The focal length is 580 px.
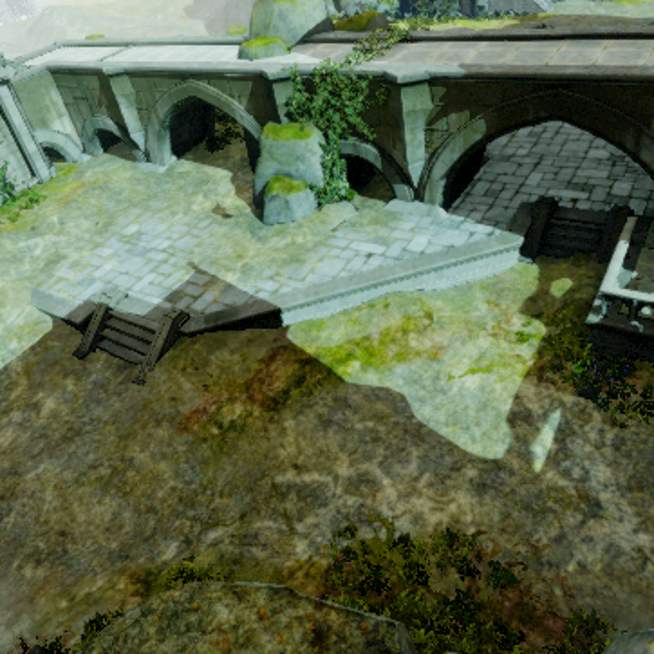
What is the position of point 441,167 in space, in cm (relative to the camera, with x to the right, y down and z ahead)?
(385, -544, 1913)

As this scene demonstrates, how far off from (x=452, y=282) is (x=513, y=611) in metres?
9.85

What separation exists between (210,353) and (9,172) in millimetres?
17225

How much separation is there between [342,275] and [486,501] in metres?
8.13

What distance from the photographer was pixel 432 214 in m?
20.3

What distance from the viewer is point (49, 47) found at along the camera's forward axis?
30383 mm

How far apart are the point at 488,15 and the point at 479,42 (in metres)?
27.4

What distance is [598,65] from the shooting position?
49.8 feet

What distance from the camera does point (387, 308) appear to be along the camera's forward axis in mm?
18083

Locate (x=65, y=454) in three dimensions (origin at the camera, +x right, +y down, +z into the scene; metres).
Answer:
(-7.12, 3.40, 15.97)

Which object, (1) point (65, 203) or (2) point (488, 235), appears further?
(1) point (65, 203)

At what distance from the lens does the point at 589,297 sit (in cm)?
1690

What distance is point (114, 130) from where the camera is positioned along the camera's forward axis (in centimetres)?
2746

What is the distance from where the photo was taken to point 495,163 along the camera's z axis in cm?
2244

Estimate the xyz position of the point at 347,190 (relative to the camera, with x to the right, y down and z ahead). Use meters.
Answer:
(0.80, -5.42, 22.30)

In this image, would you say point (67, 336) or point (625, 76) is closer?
point (625, 76)

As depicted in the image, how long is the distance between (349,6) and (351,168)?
3074 centimetres

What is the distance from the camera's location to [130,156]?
29132 millimetres

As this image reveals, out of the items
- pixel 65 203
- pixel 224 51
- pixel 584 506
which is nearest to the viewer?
pixel 584 506

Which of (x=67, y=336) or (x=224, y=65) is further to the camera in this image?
(x=224, y=65)

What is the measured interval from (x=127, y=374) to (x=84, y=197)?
11952 mm

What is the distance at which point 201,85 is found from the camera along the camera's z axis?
22533mm

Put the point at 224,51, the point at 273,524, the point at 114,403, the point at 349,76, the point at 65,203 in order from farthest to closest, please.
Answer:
the point at 65,203
the point at 224,51
the point at 349,76
the point at 114,403
the point at 273,524
